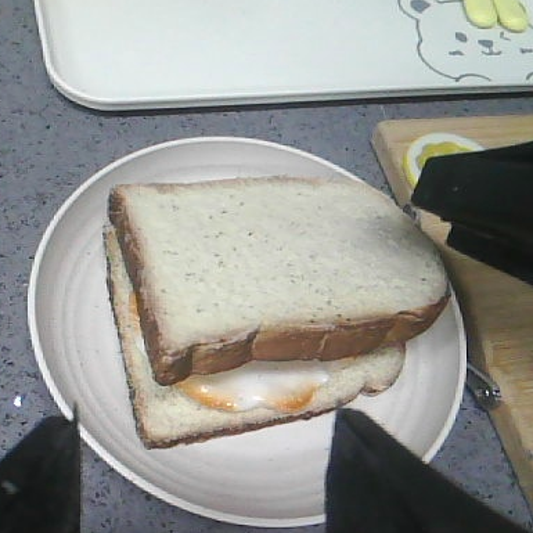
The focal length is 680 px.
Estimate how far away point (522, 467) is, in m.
0.306
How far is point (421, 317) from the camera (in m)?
0.294
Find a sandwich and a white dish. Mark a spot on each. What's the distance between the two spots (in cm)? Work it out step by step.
Sandwich: pixel (273, 296), depth ≈ 27.4 cm
White dish: pixel (143, 51), depth ≈ 41.4 cm
Gap across the image ≈ 16.2 cm
Depth gap = 41.4 - 27.4 = 14.0 cm
Distance = √(gap across the image² + depth gap²) = √(16.2² + 14.0²) = 21.4 cm
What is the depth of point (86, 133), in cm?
37.5
